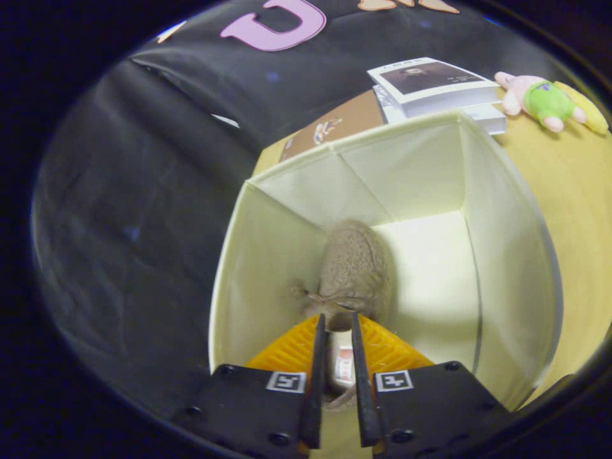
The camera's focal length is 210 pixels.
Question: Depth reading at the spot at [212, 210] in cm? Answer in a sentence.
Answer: The estimated depth of the spot at [212, 210] from the camera is 63.4 centimeters.

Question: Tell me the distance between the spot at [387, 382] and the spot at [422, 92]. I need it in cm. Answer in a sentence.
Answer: The straight-line distance between the spot at [387, 382] and the spot at [422, 92] is 34.8 centimeters.

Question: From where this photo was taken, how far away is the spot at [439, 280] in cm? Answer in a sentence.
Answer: The depth of the spot at [439, 280] is 18.0 centimeters.

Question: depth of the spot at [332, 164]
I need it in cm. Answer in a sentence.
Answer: Looking through the camera, the spot at [332, 164] is about 16.2 centimeters away.

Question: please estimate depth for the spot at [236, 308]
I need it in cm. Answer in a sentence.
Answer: The distance from the camera to the spot at [236, 308] is 16.5 centimeters.

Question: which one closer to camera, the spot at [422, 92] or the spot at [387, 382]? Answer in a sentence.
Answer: Looking at the spot at [422, 92] and the spot at [387, 382], the camera sits closer to the spot at [387, 382].

